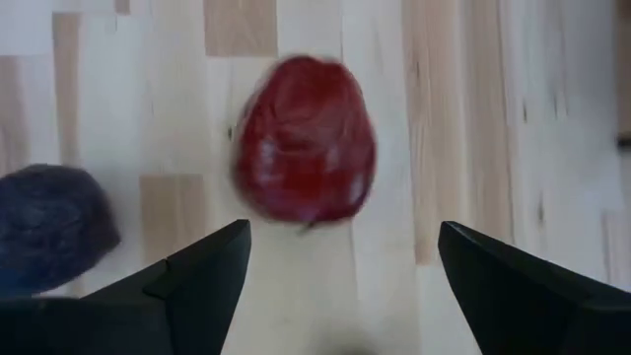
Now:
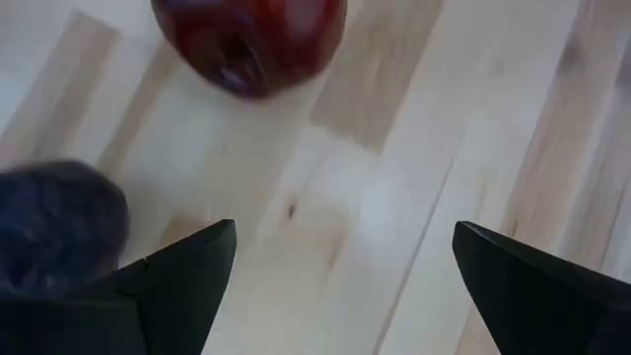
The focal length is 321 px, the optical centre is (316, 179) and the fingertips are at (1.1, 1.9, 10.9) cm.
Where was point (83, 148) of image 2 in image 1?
[41, 154]
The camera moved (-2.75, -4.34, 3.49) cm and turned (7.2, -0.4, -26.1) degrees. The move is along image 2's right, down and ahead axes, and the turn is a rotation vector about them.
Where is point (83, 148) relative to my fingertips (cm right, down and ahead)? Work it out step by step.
Same point in image 1: (41, 154)
Lens distortion: small
With the camera's turn undone = (41, 154) rotated by (-7.2, 0.4, 26.1) degrees = (81, 79)
Parallax in y = 79 - 148 = -69 px
Pixels from centre = 79 - 179 = -100 px
Depth = (focal length * move down - pixels from centre * move ahead) / parallax = (321 * (-4.34) - (-100) * 3.49) / (-69) = (-1393.14 - (-349)) / (-69) = -1044.14 / (-69) = 15.1 cm
Right of the camera = (x - centre x) * depth / focal length = (83 - 316) * 15.1 / 321 = -11.0 cm
Down from the camera = (y - centre y) * depth / focal length = (148 - 179) * 15.1 / 321 = -1.5 cm
From the fingertips = (right, down, depth) - fingertips = (-11.0, -1.5, 15.1) - (1.1, 1.9, 10.9) = (-12.1, -3.4, 4.2) cm
Would closing now pinch that exact spot? no
